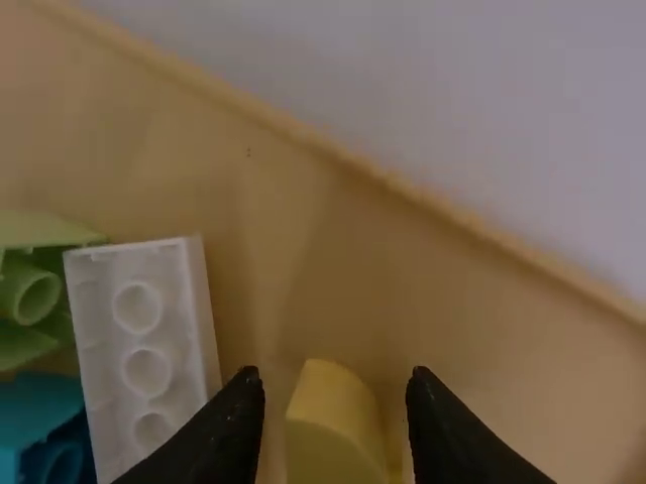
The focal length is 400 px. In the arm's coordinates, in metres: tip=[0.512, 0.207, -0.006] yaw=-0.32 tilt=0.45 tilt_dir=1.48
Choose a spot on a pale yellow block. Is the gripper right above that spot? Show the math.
Pale yellow block: pixel (332, 425)
Where the gripper would land: (333, 388)
Gap right in the image: about 0.002 m
Gap up in the image: about 0.001 m
Image right, in the arm's axes = (cos(yaw), sin(yaw)) = (cos(-0.32), sin(-0.32)) = (0.949, -0.315)
Image up, in the arm's axes = (-sin(yaw), cos(yaw)) = (0.315, 0.949)
Move = gap right * image right + gap up * image up = 0.002 * (0.949, -0.315) + 0.001 * (0.315, 0.949) = (0.002, 0.000) m
Target = tip + move = (0.512, 0.207) + (0.002, 0.000) = (0.514, 0.207) m
Length of the move = sqrt(0.002^2 + 0.000^2) = 0.002 m
Lined up (within 0.02 m)? 0.002 < 0.02, so yes
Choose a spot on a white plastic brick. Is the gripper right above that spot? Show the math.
White plastic brick: pixel (146, 343)
Where the gripper would land: (333, 388)
Gap right in the image: about -0.045 m
Gap up in the image: about 0.011 m
Image right, in the arm's axes = (cos(yaw), sin(yaw)) = (cos(-0.32), sin(-0.32)) = (0.949, -0.315)
Image up, in the arm's axes = (-sin(yaw), cos(yaw)) = (0.315, 0.949)
Move = gap right * image right + gap up * image up = -0.045 * (0.949, -0.315) + 0.011 * (0.315, 0.949) = (-0.039, 0.025) m
Target = tip + move = (0.512, 0.207) + (-0.039, 0.025) = (0.473, 0.232) m
Length of the move = sqrt((-0.039)^2 + 0.025^2) = 0.046 m
Lined up (within 0.02 m)? 0.046 >= 0.02, so no
